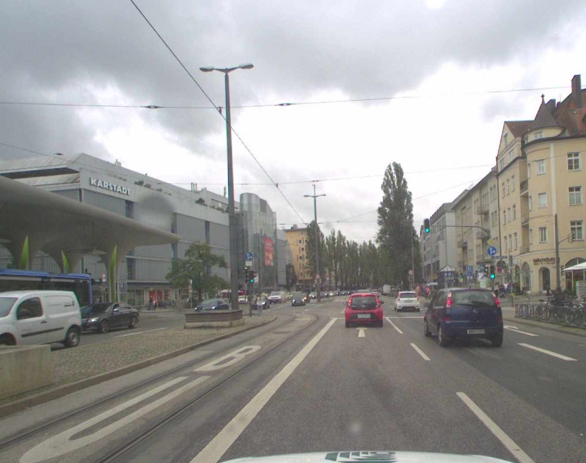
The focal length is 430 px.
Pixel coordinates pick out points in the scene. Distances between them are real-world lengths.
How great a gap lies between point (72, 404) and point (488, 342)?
10.0 meters

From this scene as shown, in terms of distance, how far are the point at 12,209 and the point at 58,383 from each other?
82.9 ft

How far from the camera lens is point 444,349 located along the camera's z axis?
1020 cm

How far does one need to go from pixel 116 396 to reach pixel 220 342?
274 inches

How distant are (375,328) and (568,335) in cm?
689

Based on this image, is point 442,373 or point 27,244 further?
point 27,244

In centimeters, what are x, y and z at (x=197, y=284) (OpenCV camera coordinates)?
(-1293, 761, 6246)

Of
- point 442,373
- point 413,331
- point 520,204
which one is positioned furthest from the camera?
point 520,204

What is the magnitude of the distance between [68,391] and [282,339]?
23.9 ft

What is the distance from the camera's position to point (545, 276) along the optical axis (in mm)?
49592

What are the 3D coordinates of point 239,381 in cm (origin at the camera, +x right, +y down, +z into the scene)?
(-88, 254, 728)

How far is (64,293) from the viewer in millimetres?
14407

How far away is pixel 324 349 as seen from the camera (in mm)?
10906

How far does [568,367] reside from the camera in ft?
23.8

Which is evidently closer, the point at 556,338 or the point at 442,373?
the point at 442,373

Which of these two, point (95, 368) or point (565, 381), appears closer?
point (565, 381)

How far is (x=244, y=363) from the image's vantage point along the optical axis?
9.08 meters

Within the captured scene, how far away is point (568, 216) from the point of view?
44.0m

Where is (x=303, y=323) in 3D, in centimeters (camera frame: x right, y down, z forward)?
(61, 443, 2060)

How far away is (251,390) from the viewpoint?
6.49 meters

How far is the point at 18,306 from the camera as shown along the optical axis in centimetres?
1438

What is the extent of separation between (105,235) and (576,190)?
4935 cm

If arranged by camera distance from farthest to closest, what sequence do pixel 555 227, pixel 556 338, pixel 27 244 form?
pixel 555 227 > pixel 27 244 > pixel 556 338
